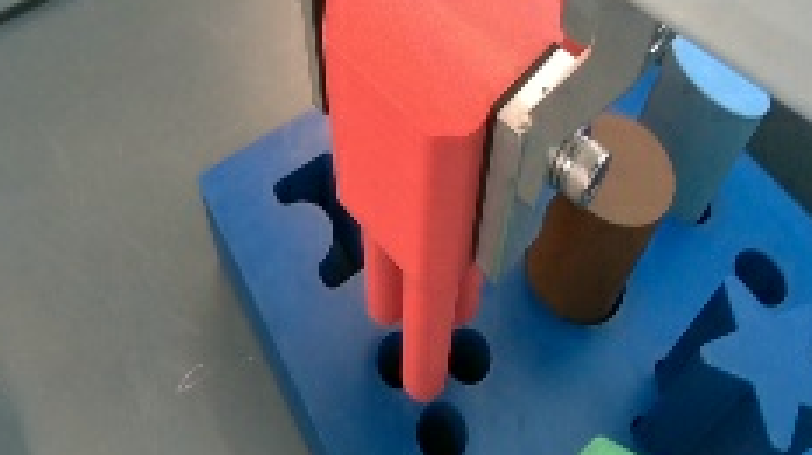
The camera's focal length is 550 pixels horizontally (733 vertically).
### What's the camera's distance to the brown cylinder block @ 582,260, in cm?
19.7 cm

